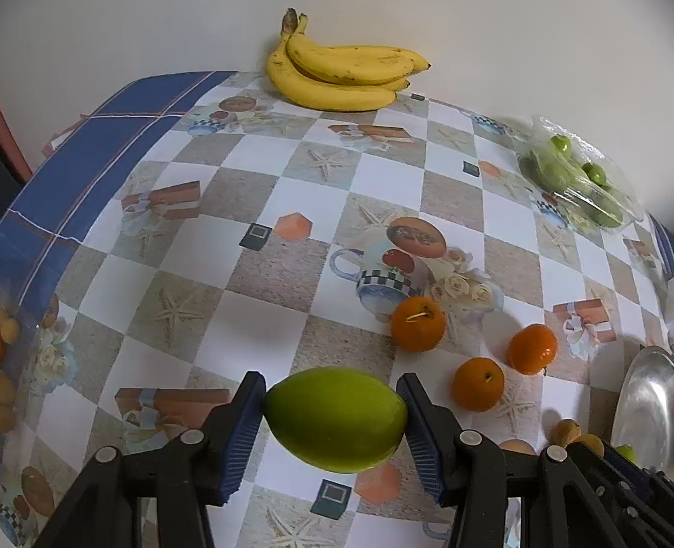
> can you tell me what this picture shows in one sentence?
a black gripper holds a green oval fruit above a table with a checked cloth, with bananas, small orange fruits and a clear container of green fruit around it.
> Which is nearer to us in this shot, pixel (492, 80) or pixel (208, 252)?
pixel (208, 252)
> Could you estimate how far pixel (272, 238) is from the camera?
approximately 24.3 cm
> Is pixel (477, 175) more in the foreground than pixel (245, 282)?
no
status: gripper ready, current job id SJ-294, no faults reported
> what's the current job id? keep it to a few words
SJ-294
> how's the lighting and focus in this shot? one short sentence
the lighting is a bit dim and soft, but most things look reasonably clear.
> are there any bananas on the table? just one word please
yes
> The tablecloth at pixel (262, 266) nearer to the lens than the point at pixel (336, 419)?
no
